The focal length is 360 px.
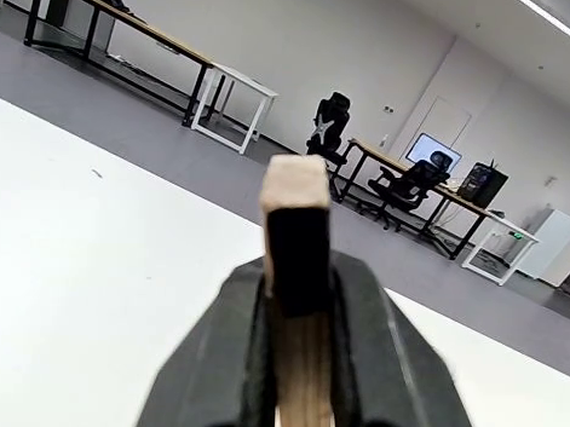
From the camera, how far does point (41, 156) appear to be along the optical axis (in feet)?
1.314

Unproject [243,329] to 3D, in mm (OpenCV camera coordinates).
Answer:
(-7, 21, 64)

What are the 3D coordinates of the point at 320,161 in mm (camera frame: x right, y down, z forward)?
(8, -11, 82)

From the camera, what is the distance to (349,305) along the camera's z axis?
6.9 cm

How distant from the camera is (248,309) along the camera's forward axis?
69 millimetres

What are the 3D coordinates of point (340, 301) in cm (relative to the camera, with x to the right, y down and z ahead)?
(1.1, 1.8, 7.1)

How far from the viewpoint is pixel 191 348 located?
6.2cm

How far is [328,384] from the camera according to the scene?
3.00 inches

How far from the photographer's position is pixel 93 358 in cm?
20.6

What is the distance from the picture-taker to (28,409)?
0.537 ft

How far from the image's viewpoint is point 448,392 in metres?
0.056

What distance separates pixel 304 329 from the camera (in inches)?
2.87
